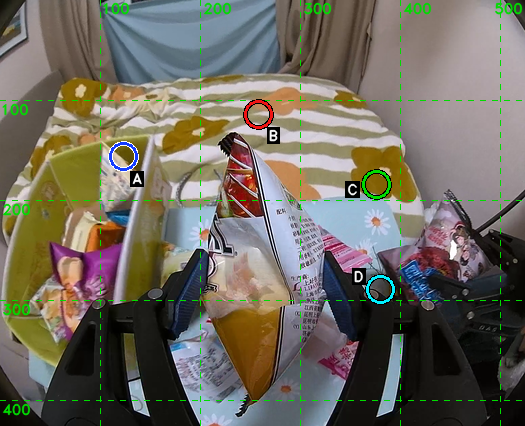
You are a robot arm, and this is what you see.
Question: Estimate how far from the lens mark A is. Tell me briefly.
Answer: Estimated at 0.256 m.

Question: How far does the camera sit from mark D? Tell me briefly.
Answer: Maybe 0.264 m.

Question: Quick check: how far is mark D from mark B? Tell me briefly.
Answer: 0.725 m

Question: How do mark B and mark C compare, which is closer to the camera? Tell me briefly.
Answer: The nearer one is mark C.

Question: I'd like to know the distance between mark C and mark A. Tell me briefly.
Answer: It's about 0.676 m.

